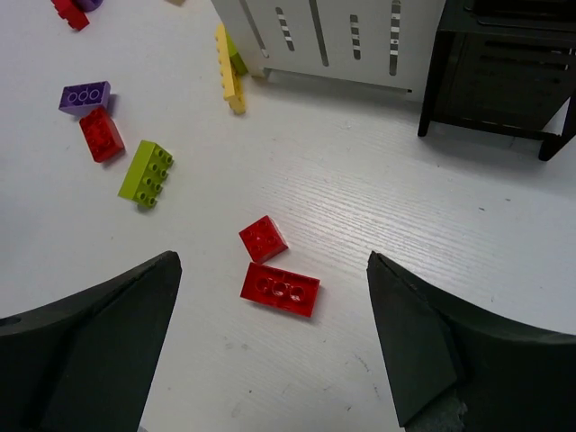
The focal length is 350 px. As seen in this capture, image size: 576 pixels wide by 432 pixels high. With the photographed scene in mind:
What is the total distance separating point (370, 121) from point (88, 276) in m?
0.334

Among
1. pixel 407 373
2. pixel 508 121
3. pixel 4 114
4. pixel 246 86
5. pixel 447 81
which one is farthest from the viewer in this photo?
pixel 4 114

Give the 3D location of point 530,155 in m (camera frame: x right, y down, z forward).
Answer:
(0.206, -0.056, 0.296)

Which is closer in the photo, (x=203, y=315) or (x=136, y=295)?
(x=136, y=295)

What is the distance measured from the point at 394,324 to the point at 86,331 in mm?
88

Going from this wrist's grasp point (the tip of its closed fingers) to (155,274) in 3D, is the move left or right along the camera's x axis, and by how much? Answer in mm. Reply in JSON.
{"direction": "left", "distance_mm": 40}

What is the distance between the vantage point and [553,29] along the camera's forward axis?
187 millimetres

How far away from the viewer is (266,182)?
0.351 m

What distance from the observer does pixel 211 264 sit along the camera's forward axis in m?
0.343

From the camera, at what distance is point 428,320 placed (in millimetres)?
87

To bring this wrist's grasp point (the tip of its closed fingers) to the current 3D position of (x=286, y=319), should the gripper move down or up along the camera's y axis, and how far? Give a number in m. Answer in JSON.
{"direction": "down", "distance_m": 0.070}

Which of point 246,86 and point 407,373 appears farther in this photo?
point 246,86

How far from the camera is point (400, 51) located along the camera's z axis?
27.9 centimetres

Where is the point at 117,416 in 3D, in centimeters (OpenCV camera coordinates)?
(-4.7, 5.4, 9.7)

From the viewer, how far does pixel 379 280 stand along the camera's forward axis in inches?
5.23

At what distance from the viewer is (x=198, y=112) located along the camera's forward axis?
1.298 ft

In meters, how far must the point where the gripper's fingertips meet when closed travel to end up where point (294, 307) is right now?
0.153

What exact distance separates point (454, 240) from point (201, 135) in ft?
0.902

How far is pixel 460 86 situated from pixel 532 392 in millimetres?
255

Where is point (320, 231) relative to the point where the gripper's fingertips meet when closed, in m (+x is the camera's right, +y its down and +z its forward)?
(0.036, -0.007, 0.174)

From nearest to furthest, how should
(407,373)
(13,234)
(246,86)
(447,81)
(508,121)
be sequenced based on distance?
(407,373) → (447,81) → (508,121) → (246,86) → (13,234)

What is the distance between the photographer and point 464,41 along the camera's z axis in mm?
211

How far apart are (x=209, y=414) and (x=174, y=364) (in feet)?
0.182

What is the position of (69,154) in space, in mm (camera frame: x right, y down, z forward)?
(-268, -82, 428)

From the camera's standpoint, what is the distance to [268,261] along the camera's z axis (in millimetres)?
328

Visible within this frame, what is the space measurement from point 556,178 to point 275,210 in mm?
240

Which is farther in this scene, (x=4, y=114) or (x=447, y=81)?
(x=4, y=114)
